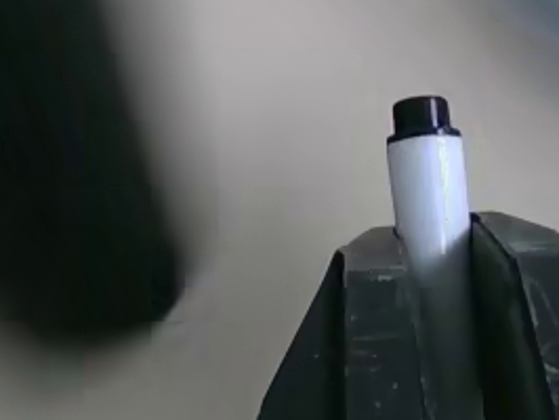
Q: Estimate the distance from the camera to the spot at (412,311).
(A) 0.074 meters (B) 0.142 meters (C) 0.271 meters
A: (A)
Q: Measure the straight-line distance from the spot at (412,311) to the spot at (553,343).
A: 0.013 meters.
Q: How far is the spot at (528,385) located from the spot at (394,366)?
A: 0.011 meters.
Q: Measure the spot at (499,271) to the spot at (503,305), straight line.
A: 0.005 meters.
